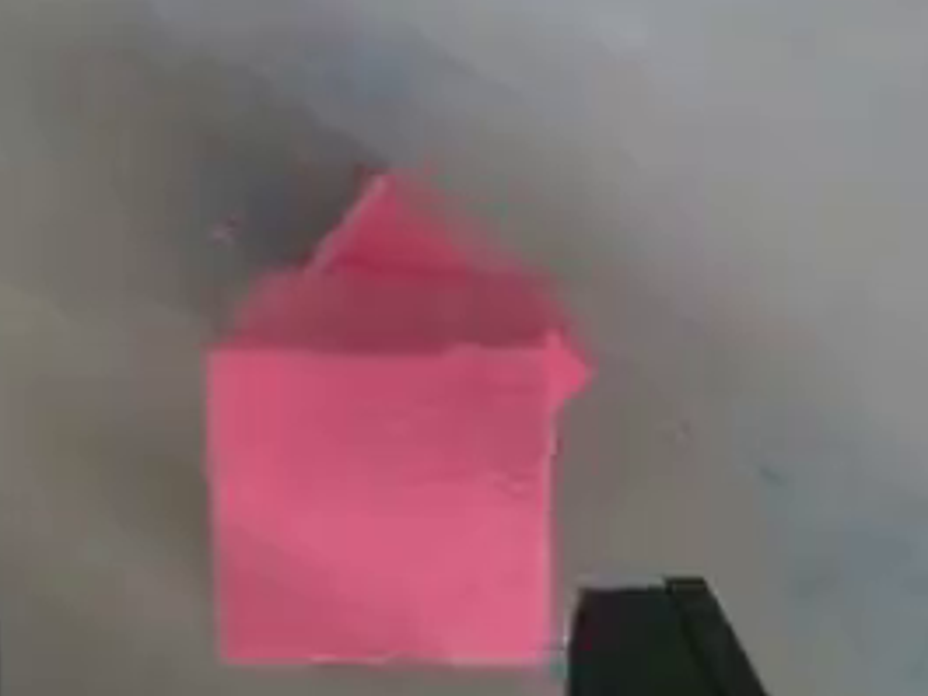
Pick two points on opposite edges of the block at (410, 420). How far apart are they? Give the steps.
Actual size ≈ 6.2 cm
Edge pixels: (207, 418), (557, 423)
Size in pixels = sqrt((557 - 207)^2 + (423 - 418)^2) = 350 px
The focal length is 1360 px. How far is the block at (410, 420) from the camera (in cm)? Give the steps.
Distance from the camera = focal length * actual size / size in pixels = 1360 * 6.2 / 350 = 24.1 cm
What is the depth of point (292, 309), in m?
0.272
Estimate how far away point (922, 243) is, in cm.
35.3
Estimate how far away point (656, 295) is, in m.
0.358
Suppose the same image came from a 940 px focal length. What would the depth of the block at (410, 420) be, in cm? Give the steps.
Distance from the camera = focal length * actual size / size in pixels = 940 * 6.2 / 350 = 16.7 cm
